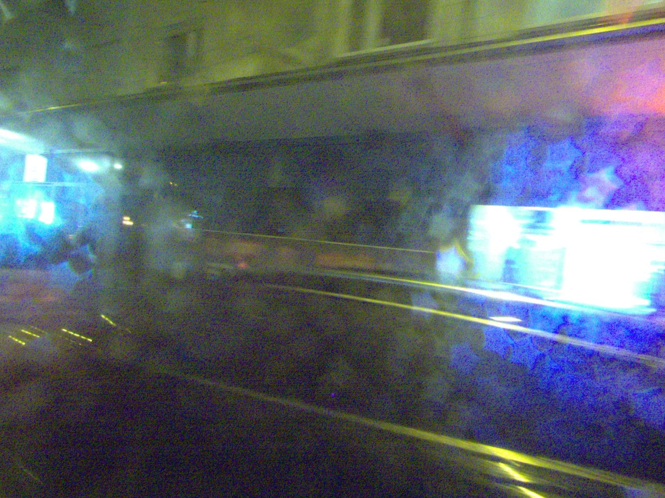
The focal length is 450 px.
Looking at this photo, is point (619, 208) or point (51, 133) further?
point (51, 133)

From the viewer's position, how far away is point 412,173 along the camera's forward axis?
721 cm

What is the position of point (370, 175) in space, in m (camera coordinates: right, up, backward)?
(0.64, 1.18, -7.62)

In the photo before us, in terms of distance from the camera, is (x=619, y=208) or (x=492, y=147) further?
(x=619, y=208)

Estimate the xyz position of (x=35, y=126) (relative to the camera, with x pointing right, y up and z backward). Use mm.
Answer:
(-6845, 2717, -10653)

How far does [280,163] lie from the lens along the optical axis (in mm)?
8696

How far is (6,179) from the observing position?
1465cm

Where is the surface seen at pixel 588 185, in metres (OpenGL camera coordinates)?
(3.34, 0.79, -5.87)

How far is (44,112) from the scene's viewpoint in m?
9.70

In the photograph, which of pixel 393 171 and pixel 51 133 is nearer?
pixel 393 171

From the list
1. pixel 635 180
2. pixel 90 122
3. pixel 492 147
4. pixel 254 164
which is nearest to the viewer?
pixel 492 147

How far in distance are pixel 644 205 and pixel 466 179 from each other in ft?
7.32

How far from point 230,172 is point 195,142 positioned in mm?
1193

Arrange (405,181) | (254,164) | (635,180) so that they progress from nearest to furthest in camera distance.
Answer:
(635,180) → (405,181) → (254,164)

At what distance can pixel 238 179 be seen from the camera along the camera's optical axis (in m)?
9.26

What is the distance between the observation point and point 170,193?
1036cm

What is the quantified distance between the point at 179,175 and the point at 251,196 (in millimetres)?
2903

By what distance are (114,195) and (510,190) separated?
9576 mm

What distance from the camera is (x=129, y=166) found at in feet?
37.3

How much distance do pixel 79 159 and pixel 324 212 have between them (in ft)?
25.8

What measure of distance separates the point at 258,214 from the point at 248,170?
4116mm

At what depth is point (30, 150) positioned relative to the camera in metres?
13.8

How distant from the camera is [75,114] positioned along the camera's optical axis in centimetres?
936
